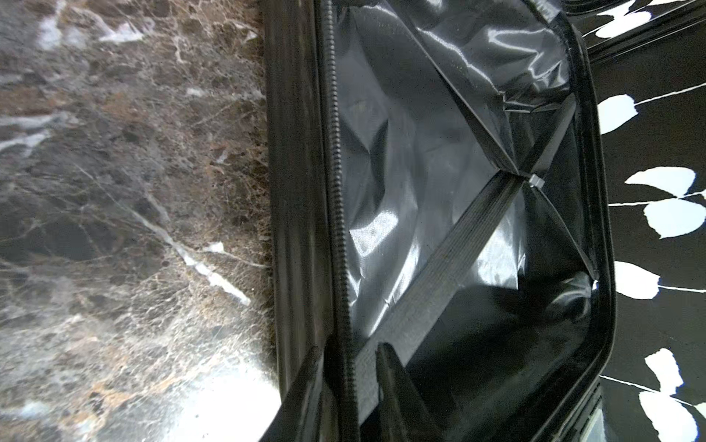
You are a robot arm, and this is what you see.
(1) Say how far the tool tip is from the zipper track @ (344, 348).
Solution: 0.5 inches.
